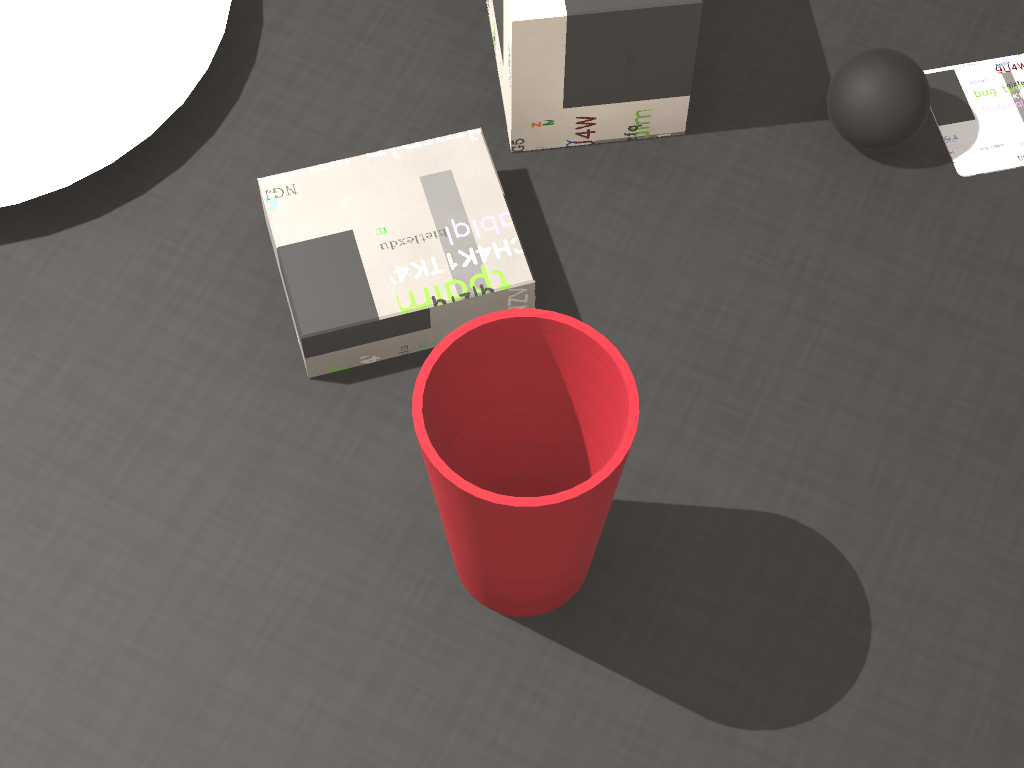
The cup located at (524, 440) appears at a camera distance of 609mm.
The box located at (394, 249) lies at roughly 659mm from the camera.
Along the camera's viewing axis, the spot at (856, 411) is 659mm out.
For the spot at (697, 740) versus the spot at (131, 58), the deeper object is the spot at (131, 58).
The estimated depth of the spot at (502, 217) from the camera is 666mm.
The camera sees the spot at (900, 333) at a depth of 676mm.
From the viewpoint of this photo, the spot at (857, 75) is 691mm away.
